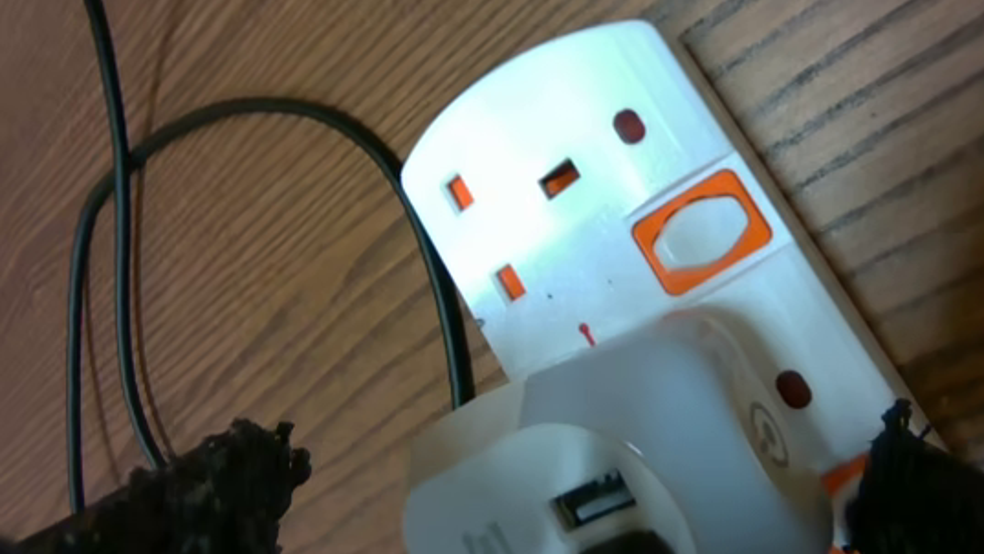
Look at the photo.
Distance of the socket at [587, 281] from the lens? 11.4 centimetres
The gripper should point straight at the socket at [587, 281]. How far must it move in each in-plane direction? 0.1 centimetres right / 1.6 centimetres up
